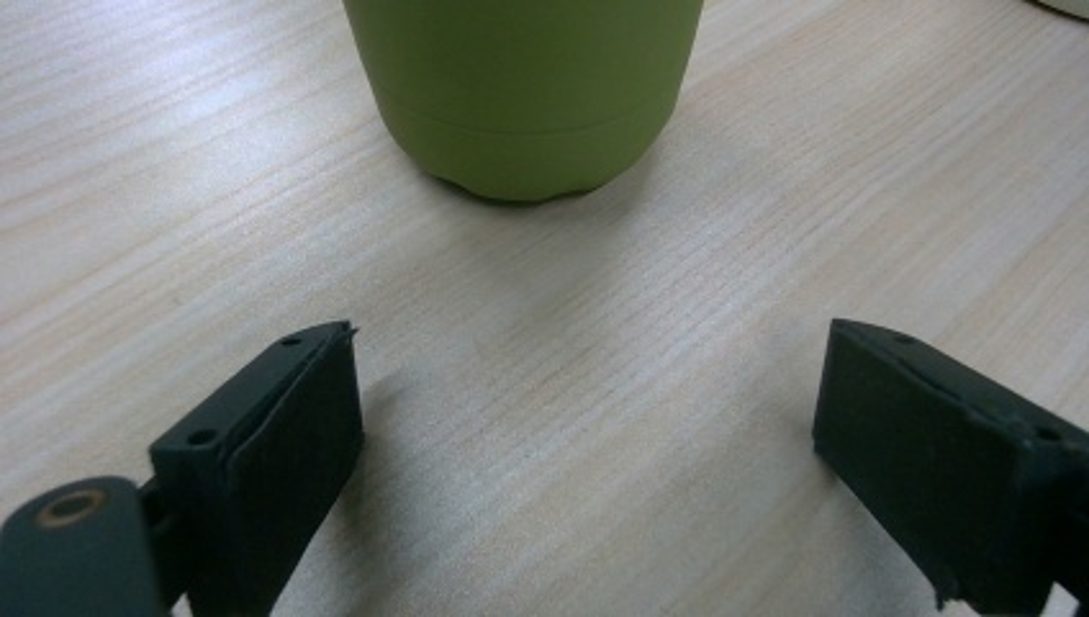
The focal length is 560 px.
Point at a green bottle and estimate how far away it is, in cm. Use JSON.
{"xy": [527, 86], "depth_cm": 9.5}
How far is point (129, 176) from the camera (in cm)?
13.1
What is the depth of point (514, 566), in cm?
9.2
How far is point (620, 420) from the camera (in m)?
0.10
